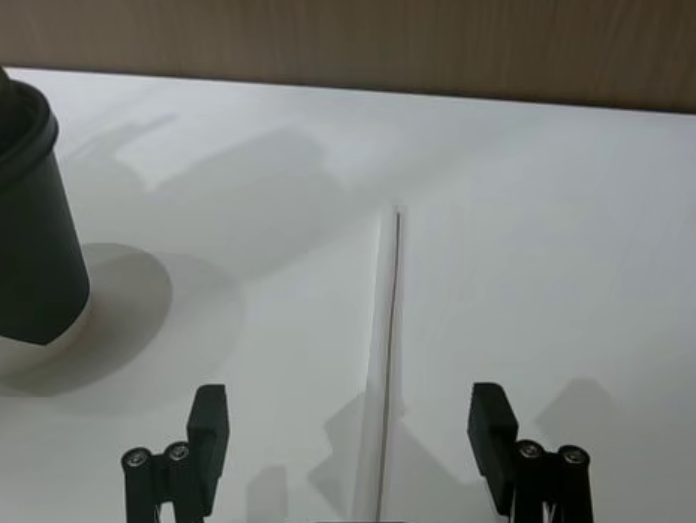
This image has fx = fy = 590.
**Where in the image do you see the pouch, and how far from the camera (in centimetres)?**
I don't see any pouch in this image.

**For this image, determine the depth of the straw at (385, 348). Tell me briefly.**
Estimated at 24.5 centimeters.

